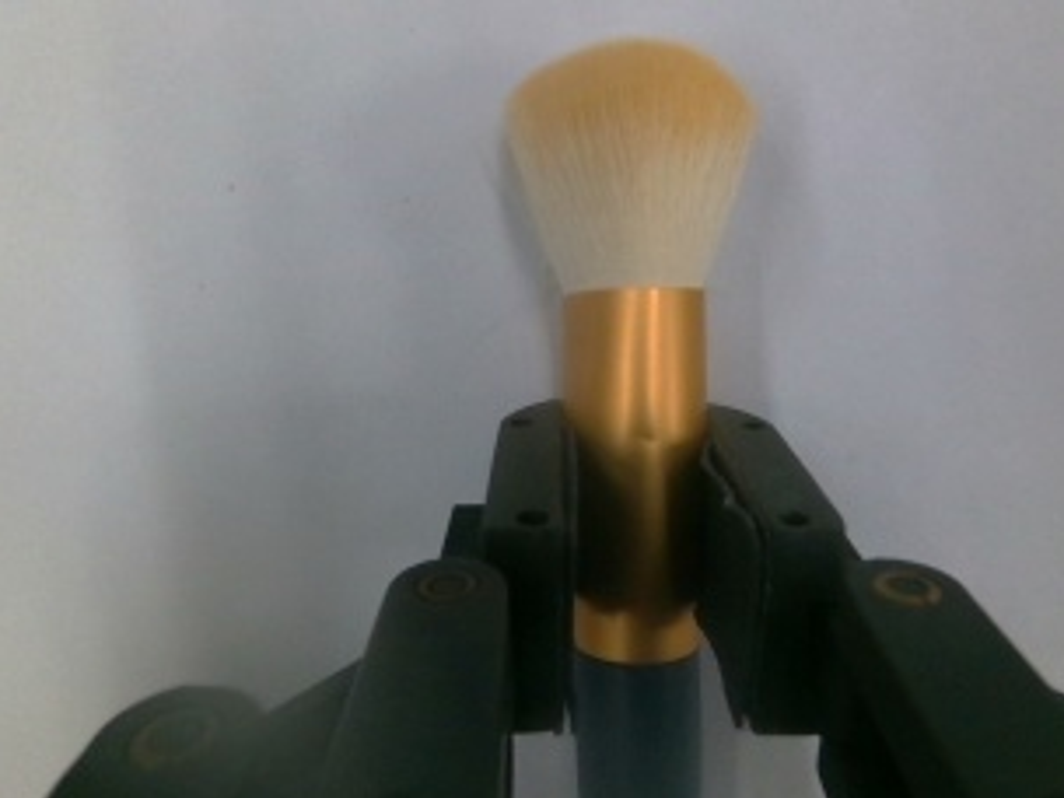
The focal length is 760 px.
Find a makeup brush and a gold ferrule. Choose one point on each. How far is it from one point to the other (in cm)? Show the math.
Makeup brush: at (631, 113), depth ≈ 6.9 cm
Gold ferrule: at (631, 327), depth ≈ 8.0 cm
Difference across the image ≈ 1.8 cm
Depth difference = 8.0 − 6.9 = 1.1 cm
Distance = √(difference across the image² + depth difference²) = √(1.8² + 1.1²) = 2.1 cm
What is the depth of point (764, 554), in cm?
6.6
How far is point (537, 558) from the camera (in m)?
0.068
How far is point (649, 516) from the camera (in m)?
0.079
